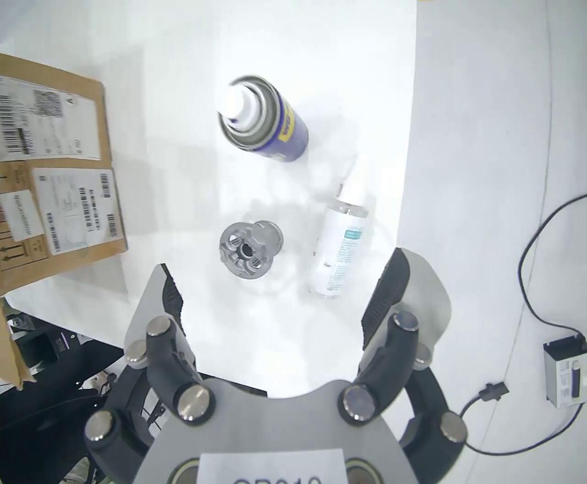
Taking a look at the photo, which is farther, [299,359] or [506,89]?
[506,89]

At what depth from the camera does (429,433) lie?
0.200ft

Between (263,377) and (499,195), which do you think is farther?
(499,195)

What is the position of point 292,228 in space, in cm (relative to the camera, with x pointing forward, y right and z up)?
(25.6, 0.7, 1.2)

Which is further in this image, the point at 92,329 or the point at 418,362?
the point at 92,329

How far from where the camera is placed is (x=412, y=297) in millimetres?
81

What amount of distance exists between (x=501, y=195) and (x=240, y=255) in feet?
2.672

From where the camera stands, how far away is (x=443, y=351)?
0.777 m

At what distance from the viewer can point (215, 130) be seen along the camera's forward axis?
25.0 cm

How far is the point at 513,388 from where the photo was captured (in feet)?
2.377

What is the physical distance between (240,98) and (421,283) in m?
0.132

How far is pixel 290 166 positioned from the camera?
0.237 m

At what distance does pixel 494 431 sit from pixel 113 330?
4.405ft

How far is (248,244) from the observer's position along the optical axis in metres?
0.215

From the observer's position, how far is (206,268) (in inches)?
12.09

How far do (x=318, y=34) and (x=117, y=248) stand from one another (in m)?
0.371

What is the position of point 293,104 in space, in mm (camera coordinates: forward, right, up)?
(218, 7, 136)

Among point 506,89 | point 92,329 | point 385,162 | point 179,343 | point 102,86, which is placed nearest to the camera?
point 179,343

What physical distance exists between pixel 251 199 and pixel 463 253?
75.4cm

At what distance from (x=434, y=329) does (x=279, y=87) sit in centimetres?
24.0

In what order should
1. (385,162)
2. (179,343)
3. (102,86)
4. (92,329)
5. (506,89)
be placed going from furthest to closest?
(506,89) > (92,329) > (102,86) > (385,162) > (179,343)

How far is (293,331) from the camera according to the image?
0.294m

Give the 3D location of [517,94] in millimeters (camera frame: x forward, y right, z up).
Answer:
(551, 657, 415)
